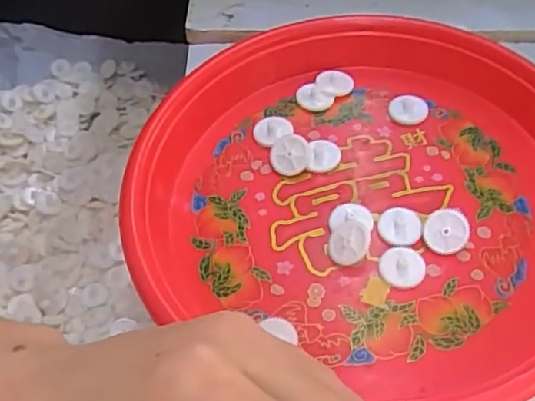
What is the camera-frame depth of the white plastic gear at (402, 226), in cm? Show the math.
Edge pixels: (377, 226), (422, 226)
Real span parallel to the image plane ≈ 2.2 cm
Span in the image = 422 − 377 = 45 px
Focal length ≈ 570 px
Distance = focal length × real span ÷ span in the image = 570 × 2.2 ÷ 45 = 27.9 cm
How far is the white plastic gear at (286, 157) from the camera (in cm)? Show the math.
Edge pixels: (289, 134), (289, 176)
Real span parallel to the image plane ≈ 2.3 cm
Span in the image = 176 − 134 = 42 px
Distance = focal length × real span ÷ span in the image = 570 × 2.3 ÷ 42 = 31.2 cm
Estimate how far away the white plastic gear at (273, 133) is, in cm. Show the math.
Edge pixels: (255, 140), (288, 120)
Real span parallel to the image plane ≈ 2.2 cm
Span in the image = √((288 − 255)² + (140 − 120)²) = 39 px
Distance = focal length × real span ÷ span in the image = 570 × 2.2 ÷ 39 = 32.2 cm
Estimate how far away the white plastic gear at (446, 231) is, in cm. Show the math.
Edge pixels: (422, 232), (469, 231)
Real span parallel to the image plane ≈ 2.3 cm
Span in the image = √((469 − 422)² + (232 − 231)²) = 47 px
Distance = focal length × real span ÷ span in the image = 570 × 2.3 ÷ 47 = 27.9 cm
